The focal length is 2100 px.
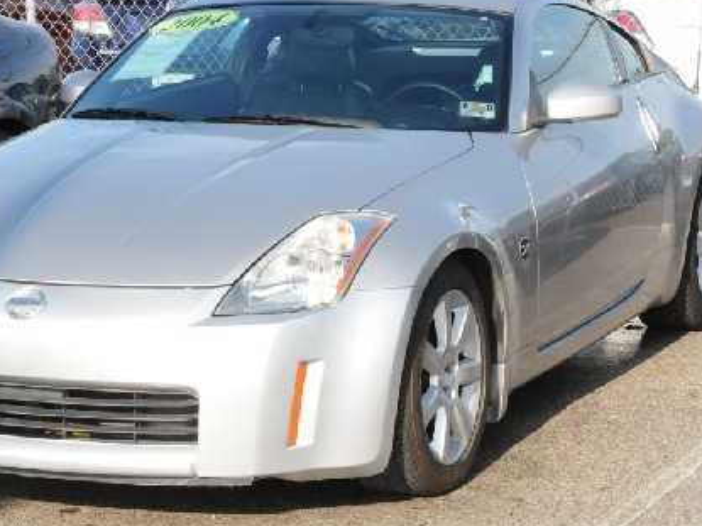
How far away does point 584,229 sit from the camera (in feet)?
22.5

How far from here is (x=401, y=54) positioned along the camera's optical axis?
6919 mm

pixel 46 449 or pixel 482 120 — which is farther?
pixel 482 120

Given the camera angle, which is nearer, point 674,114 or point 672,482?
point 672,482

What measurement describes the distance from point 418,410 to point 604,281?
1.54 m

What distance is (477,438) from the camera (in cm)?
616

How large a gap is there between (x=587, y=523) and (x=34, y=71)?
4.88 metres

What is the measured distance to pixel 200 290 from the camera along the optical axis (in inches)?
217

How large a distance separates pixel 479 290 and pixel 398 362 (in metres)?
0.68

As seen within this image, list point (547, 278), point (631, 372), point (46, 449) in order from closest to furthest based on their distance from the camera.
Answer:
point (46, 449), point (547, 278), point (631, 372)

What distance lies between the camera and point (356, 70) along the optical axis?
6.89 m

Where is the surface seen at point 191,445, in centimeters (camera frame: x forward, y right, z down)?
(547, -42, 48)

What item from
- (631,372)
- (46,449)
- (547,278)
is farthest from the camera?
(631,372)

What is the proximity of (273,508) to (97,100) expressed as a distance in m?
1.93

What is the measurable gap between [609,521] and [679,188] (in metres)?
2.41

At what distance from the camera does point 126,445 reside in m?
5.50

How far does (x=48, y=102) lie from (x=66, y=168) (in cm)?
371

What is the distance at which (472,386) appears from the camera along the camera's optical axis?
20.3ft

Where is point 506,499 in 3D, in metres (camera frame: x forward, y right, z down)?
(5.97, 0.44, 0.67)

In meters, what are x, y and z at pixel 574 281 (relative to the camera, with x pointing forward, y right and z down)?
(6.81, 0.72, 0.06)

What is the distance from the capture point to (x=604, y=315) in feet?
23.7

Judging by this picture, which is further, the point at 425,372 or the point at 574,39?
the point at 574,39

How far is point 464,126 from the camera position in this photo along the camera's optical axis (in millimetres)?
6666
